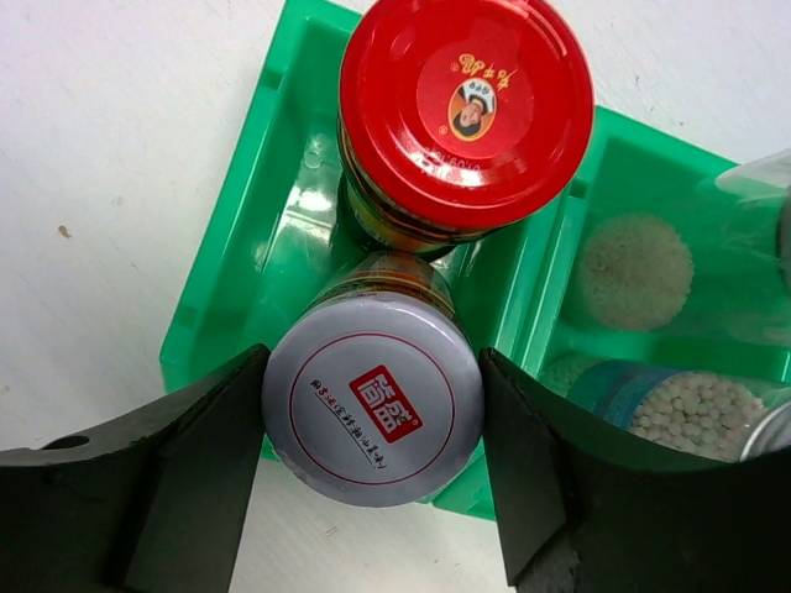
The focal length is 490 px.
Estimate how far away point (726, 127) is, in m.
0.282
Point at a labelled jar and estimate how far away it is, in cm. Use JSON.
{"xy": [372, 395], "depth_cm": 12.2}
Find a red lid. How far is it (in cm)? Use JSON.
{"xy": [467, 93], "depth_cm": 11.8}
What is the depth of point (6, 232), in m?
0.230
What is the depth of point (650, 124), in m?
0.276
